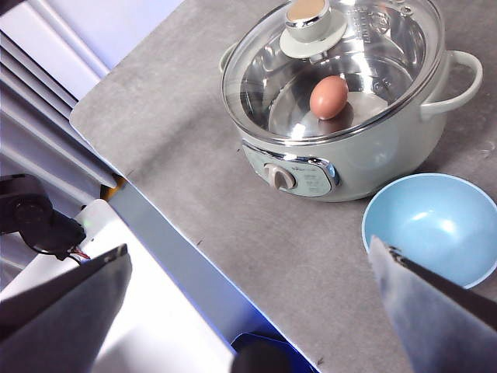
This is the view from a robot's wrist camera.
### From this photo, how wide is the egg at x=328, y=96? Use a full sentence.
The breadth of the egg at x=328, y=96 is about 1.8 in.

